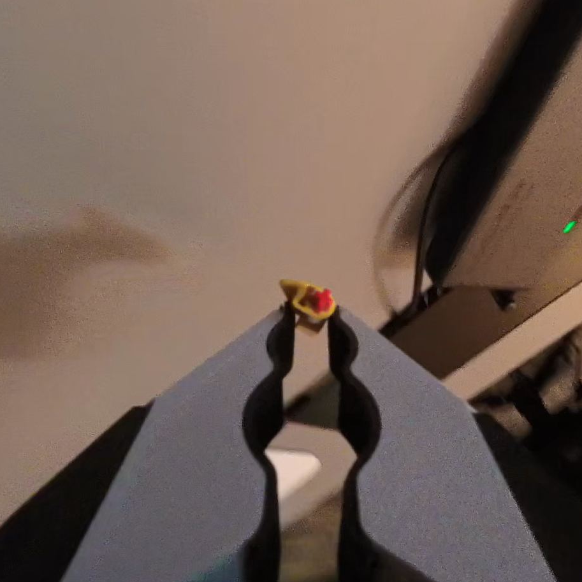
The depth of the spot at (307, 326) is 13.8 cm.
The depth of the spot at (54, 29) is 14.2 cm.
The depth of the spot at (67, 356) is 22.8 cm.
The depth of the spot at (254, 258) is 22.3 cm.
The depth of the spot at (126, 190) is 18.1 cm.
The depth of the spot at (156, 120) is 16.7 cm.
